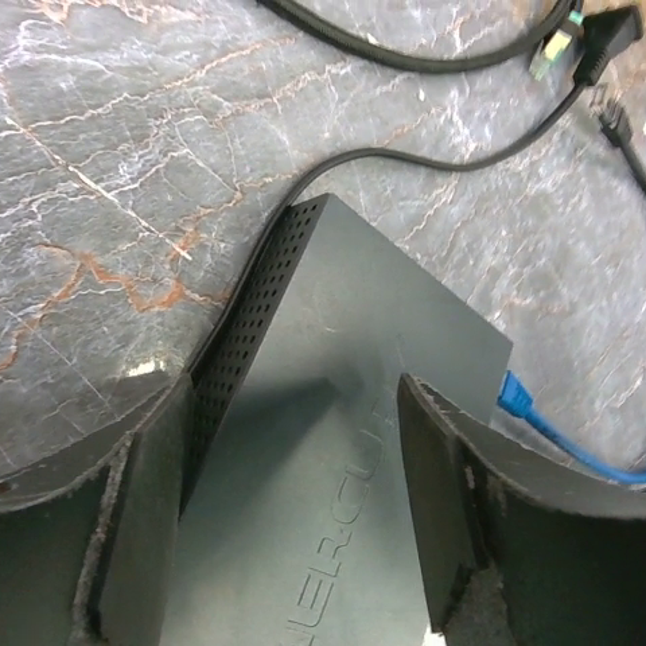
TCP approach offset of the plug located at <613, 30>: 7.7 in.
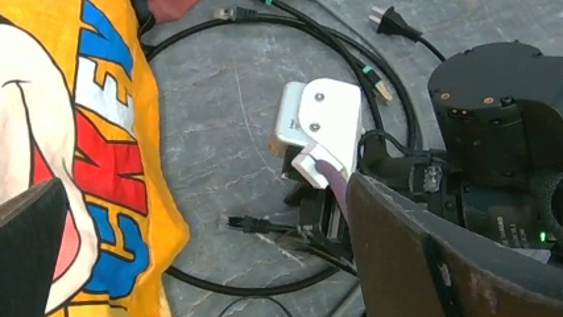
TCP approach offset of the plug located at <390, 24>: 13.1 in.
